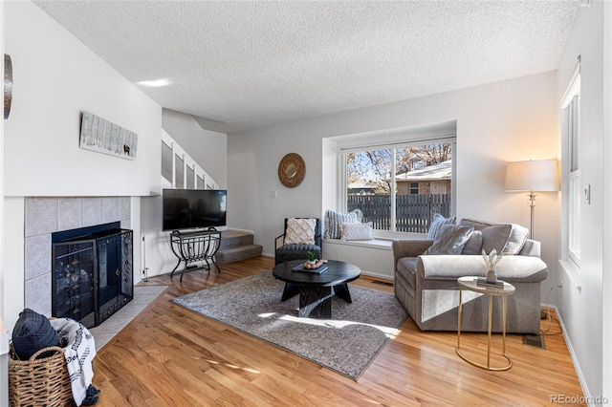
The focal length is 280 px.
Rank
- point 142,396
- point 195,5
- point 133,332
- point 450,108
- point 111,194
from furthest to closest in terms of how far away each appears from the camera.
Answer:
1. point 450,108
2. point 111,194
3. point 133,332
4. point 195,5
5. point 142,396

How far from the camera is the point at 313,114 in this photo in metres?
4.53

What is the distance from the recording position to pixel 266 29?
7.37 ft

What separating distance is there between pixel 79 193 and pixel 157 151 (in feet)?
5.37

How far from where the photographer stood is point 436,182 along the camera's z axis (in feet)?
13.4

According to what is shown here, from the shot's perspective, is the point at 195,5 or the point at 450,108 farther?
the point at 450,108

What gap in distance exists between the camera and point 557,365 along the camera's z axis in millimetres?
1944

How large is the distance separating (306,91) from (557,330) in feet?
11.5

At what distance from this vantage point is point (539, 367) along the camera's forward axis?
1.92 metres

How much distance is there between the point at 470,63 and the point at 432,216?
80.3 inches

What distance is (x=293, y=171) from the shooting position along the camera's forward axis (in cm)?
500

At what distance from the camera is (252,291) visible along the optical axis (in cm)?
341

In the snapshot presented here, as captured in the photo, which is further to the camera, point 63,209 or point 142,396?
point 63,209

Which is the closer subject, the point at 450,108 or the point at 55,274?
the point at 55,274

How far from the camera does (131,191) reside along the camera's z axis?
3387 millimetres

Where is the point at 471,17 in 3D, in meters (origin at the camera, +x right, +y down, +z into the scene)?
(1.23, -1.38, 2.09)

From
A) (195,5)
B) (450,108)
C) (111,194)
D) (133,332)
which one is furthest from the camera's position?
(450,108)

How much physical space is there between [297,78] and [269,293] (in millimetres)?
2507

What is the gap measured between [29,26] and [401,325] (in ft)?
12.1

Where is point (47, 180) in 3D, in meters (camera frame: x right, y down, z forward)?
(-1.94, -0.18, 2.12)

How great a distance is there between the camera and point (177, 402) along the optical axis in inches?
63.4

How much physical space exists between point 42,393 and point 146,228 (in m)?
2.69

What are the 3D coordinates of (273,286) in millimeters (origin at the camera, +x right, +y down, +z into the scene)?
(-412, 1064, 3629)
